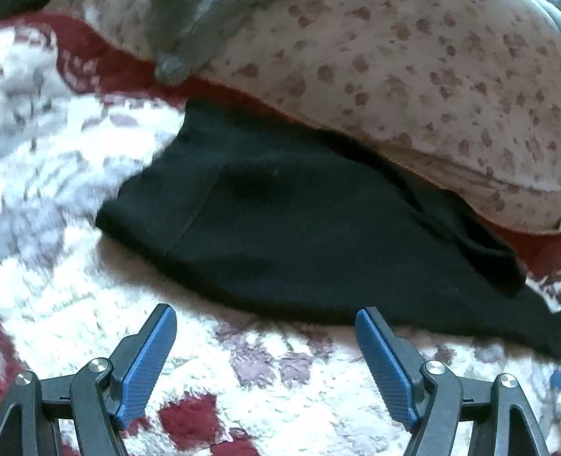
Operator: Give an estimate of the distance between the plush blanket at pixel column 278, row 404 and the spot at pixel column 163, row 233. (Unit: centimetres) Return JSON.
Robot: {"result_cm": 11.2}
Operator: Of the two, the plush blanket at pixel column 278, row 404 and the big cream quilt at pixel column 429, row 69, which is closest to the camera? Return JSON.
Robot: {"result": "plush blanket"}
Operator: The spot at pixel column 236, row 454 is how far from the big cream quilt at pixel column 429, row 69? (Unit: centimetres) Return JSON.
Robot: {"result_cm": 54.5}
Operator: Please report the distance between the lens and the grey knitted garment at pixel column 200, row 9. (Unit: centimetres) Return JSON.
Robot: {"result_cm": 32.1}
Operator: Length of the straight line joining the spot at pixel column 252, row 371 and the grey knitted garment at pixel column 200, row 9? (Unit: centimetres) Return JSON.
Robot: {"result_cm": 46.0}
